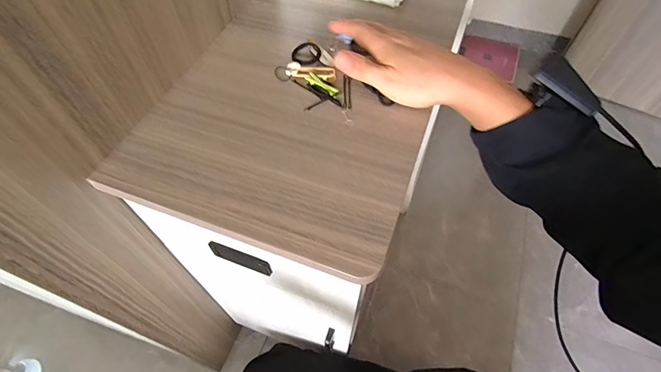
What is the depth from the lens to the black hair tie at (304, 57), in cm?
45.8
